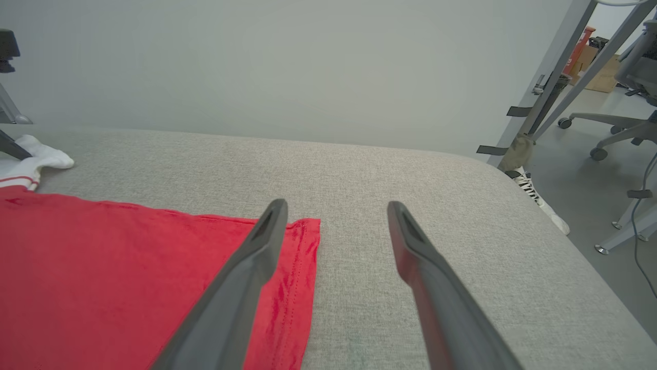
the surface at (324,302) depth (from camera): 0.168 m
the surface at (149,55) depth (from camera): 0.412 m
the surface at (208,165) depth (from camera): 0.274 m
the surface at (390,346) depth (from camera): 0.151 m
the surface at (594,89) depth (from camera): 2.044 m
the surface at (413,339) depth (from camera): 0.156 m
